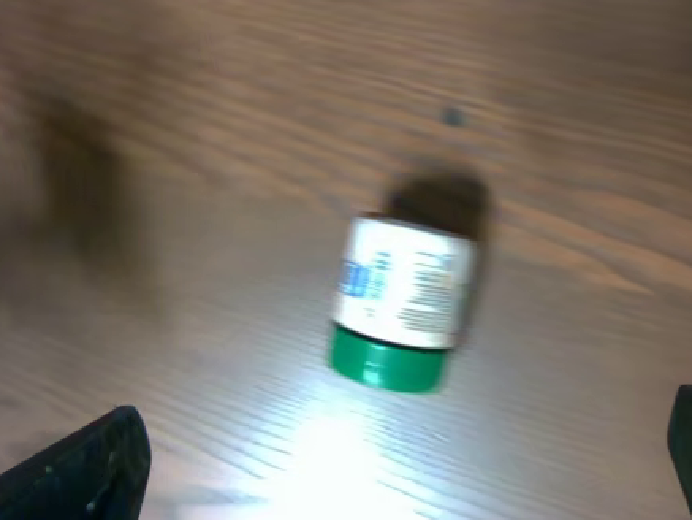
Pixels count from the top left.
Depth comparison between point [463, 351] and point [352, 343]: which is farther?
point [463, 351]
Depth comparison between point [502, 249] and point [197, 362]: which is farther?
point [197, 362]
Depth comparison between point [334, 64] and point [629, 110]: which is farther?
point [334, 64]
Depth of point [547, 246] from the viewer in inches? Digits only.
11.6
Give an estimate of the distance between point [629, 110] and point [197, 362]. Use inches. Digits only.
12.3
